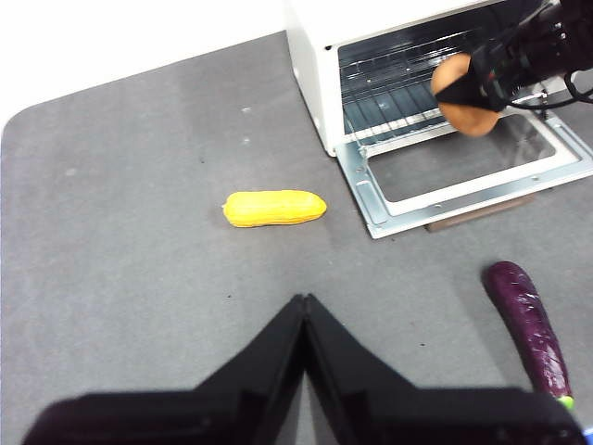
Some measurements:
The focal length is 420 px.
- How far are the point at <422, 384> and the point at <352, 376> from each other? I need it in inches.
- About 15.6 in, straight-line.
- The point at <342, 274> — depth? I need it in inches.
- Depth: 20.4 in.
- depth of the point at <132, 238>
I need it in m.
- About 0.594 m from the camera.
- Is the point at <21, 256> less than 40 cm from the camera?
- No.
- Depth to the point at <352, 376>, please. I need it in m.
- Approximately 0.081 m.
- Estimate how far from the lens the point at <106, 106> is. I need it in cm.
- Close to 77.5 cm.
